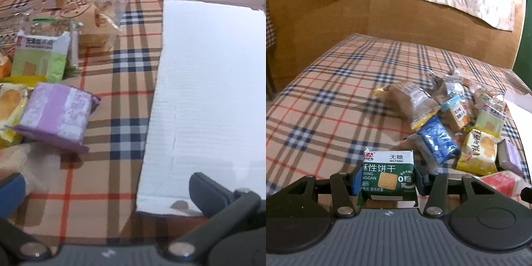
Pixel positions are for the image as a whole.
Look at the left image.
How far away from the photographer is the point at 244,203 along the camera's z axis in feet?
0.27

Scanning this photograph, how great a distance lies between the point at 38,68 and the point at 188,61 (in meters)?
0.15

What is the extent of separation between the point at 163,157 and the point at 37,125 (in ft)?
0.32

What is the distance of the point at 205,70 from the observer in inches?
9.48

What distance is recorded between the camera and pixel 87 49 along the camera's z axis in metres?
0.27

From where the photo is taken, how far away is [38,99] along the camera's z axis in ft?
0.62

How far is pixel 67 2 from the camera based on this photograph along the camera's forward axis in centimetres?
25.6

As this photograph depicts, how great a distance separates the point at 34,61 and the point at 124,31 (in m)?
0.13

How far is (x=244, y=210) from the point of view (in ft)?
0.26

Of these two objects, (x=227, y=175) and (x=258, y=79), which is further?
(x=258, y=79)

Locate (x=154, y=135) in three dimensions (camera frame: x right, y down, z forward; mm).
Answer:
(17, 2, 201)

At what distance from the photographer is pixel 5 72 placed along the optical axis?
242mm

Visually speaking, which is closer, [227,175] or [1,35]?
[227,175]

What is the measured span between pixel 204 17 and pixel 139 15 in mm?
88

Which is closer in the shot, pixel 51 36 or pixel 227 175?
pixel 227 175

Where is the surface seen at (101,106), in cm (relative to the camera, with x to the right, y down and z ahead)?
(-2.8, -2.3, 22.2)

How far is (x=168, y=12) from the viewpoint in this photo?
313 millimetres
